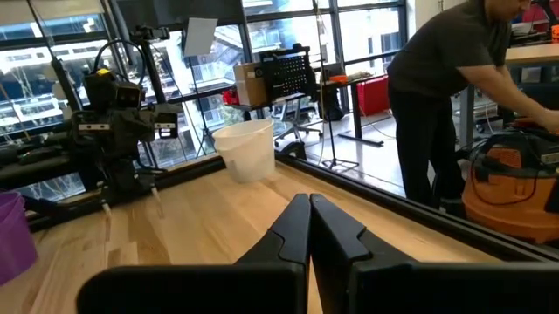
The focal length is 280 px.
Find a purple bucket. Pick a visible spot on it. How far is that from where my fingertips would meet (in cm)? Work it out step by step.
Where the fingertips would meet: pixel (312, 205), depth ≈ 10.9 cm
Purple bucket: pixel (18, 252), depth ≈ 45.4 cm
Ahead = object depth - fingertip depth = 45.4 - 10.9 = 34.5 cm
Right of the fingertips ≈ -44.1 cm
Down from the fingertips ≈ 13.5 cm
Total distance = sqrt(ahead^2 + right^2 + down^2) = sqrt(34.5^2 + (-44.1)^2 + 13.5^2) = 57.6 cm
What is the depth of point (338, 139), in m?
3.77
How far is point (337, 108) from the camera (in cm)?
322.6
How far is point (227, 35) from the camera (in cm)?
373.0
